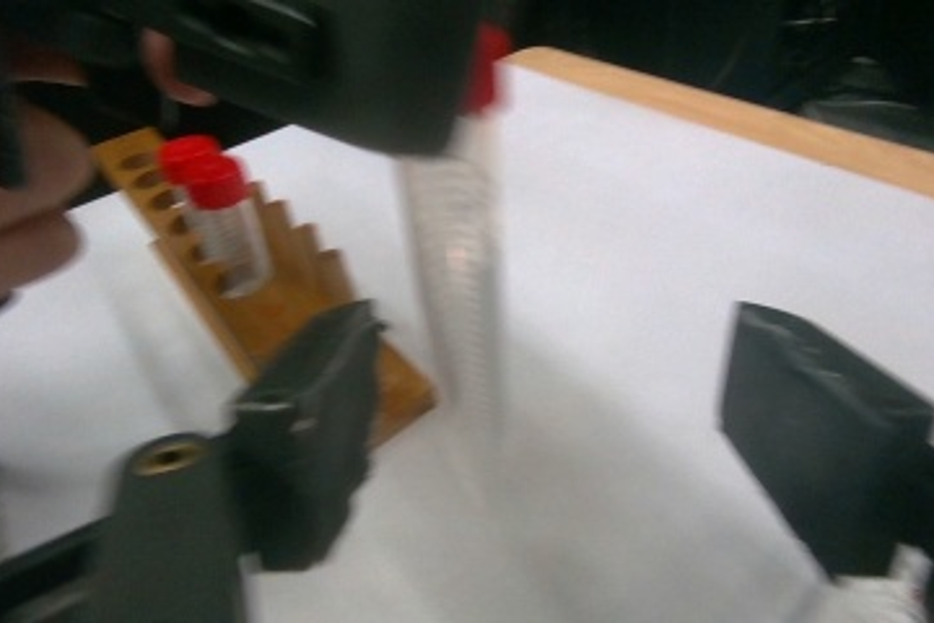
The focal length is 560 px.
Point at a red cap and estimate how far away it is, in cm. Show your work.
Location: (214, 175)
Opposite edges: (187, 190), (239, 173)
Size in pixels = sqrt((239 - 187)^2 + (190 - 173)^2) = 55 px
Real size: about 1.9 cm
Distance = focal length * real size / size in pixels = 560 * 1.9 / 55 = 19.3 cm
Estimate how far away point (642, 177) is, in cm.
40.4
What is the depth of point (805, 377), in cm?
7.7
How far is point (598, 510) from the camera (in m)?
0.228
